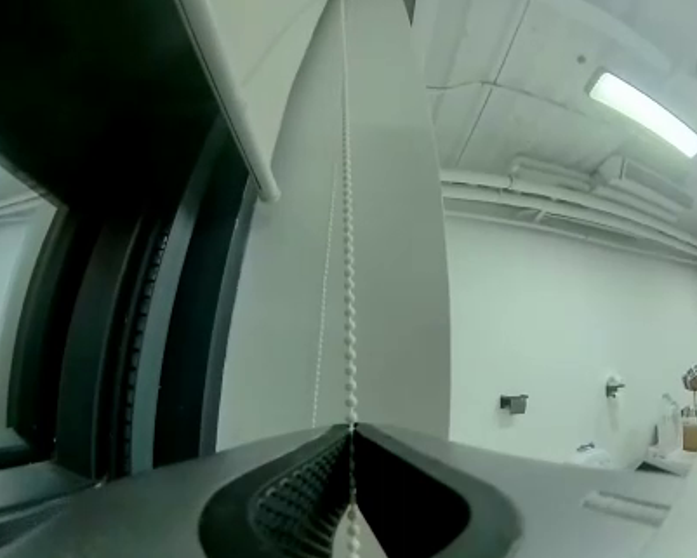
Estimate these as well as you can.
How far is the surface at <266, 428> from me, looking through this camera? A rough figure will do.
About 0.22 metres from the camera.
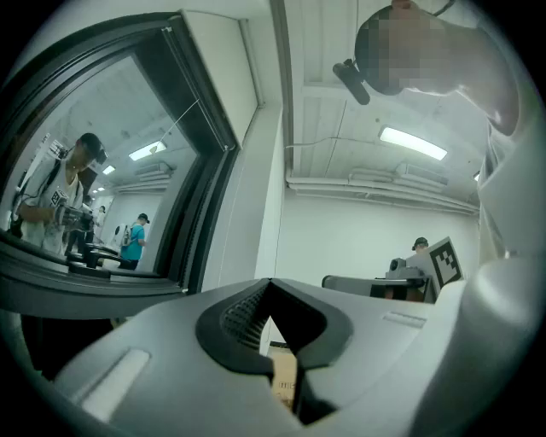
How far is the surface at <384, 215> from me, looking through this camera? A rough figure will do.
About 1.90 metres from the camera.
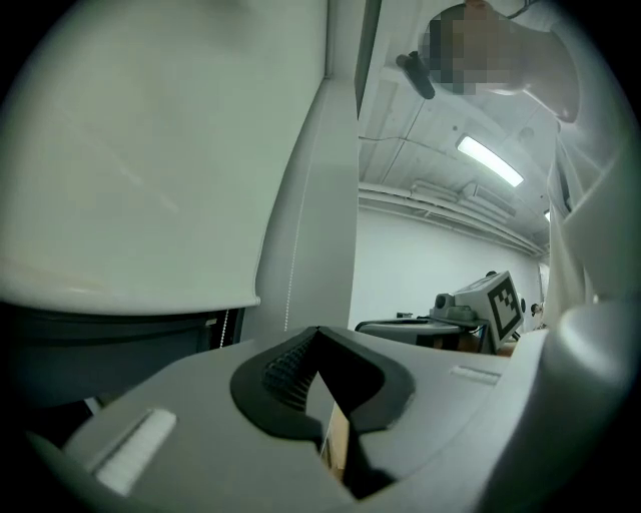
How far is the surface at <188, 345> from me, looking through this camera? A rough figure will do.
About 0.19 metres from the camera.
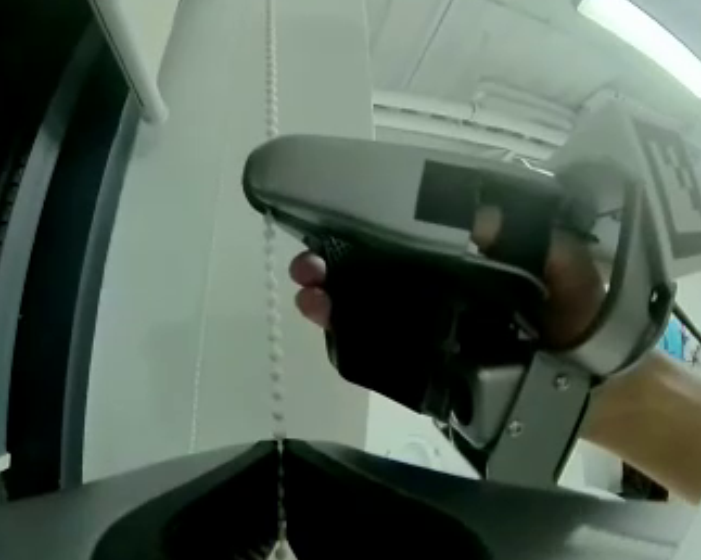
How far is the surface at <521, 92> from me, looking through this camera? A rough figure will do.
About 1.92 metres from the camera.
